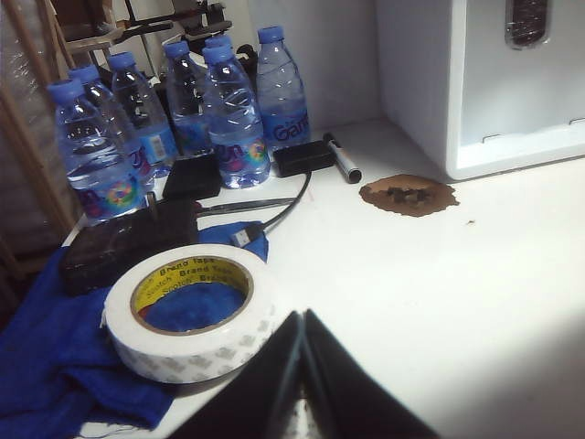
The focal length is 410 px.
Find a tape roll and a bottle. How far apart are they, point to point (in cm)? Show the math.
Tape roll: pixel (196, 356), depth: about 25.3 cm
Bottle: pixel (234, 121), depth: about 48.3 cm
Difference in the image plane: about 19.9 cm
Depth difference = 48.3 - 25.3 = 23.0 cm
Total distance = sqrt(difference in the image plane^2 + depth difference^2) = sqrt(19.9^2 + 23.0^2) = 30.4 cm
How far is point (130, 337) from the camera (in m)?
0.27
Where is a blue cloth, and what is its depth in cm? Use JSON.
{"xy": [64, 375], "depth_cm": 28.3}
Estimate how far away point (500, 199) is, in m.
0.41
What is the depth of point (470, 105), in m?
0.44
